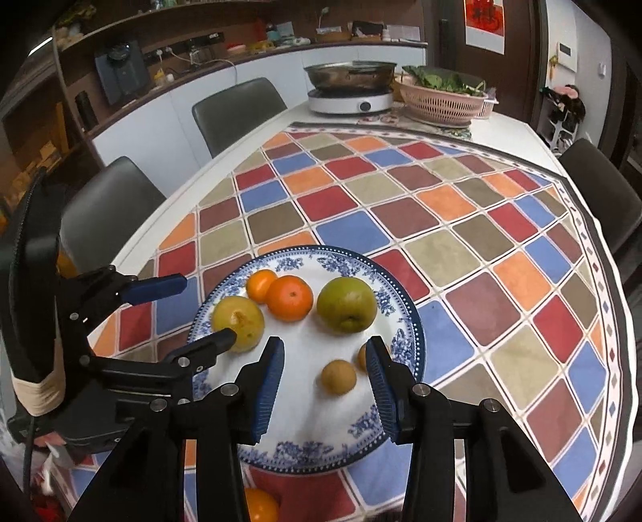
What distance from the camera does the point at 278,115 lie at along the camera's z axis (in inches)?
25.81

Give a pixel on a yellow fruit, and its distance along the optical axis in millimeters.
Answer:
(238, 323), 187 millimeters

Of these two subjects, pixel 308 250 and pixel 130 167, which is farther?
pixel 130 167

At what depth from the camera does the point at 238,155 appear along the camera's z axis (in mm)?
493

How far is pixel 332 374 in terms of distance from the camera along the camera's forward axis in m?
0.166

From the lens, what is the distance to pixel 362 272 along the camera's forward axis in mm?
239

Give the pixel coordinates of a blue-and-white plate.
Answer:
(304, 441)

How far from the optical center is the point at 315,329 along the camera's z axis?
22.0 cm

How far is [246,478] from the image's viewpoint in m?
0.145

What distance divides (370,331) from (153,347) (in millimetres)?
242

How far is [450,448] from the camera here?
0.050 m

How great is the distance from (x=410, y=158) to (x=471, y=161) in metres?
0.128

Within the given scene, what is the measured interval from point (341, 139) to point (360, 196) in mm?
224

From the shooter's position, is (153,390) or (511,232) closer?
(153,390)

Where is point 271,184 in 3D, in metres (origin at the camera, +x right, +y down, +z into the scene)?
(-0.089, -0.154, 0.385)

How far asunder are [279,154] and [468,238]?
38.8 cm

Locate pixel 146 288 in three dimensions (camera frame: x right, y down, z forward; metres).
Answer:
(-0.135, 0.009, 0.151)

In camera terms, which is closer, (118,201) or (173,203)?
(173,203)

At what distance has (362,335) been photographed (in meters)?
0.210

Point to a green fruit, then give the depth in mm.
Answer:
[346,304], 185 mm
